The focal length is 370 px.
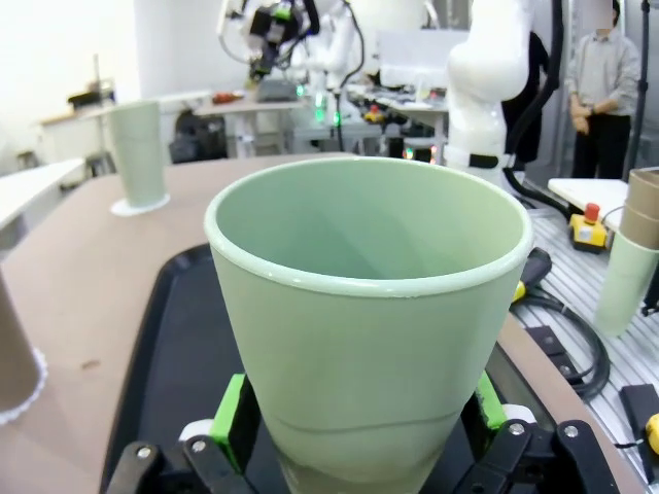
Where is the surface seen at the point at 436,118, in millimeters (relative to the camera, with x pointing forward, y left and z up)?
(2051, -623, 784)

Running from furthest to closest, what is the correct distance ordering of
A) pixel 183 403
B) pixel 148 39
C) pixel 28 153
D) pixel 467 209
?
pixel 28 153
pixel 148 39
pixel 183 403
pixel 467 209

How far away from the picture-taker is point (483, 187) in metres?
0.105

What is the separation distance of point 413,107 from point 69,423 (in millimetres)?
2008

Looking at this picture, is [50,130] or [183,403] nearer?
[183,403]

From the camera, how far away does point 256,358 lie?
0.085 meters

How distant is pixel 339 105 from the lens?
70.26 inches

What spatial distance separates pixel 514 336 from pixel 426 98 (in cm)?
199.3

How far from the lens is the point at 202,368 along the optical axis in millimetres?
249

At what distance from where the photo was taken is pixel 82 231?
46.2cm

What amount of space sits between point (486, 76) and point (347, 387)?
1.945 feet

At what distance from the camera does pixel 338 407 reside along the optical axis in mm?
80

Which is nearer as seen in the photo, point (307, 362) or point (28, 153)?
point (307, 362)

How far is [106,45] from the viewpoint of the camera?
3201mm

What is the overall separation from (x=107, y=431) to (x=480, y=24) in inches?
27.71

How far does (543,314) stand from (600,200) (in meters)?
0.503

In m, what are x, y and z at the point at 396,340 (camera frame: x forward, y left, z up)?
(0.068, -0.012, -0.016)

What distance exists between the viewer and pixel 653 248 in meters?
0.370

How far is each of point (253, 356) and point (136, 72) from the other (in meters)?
3.560

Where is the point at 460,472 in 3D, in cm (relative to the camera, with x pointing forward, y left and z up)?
(17.6, -7.3, -12.3)

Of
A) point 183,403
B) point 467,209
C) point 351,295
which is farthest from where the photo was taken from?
point 183,403

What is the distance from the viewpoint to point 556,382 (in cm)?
22.8

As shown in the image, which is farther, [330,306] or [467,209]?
[467,209]
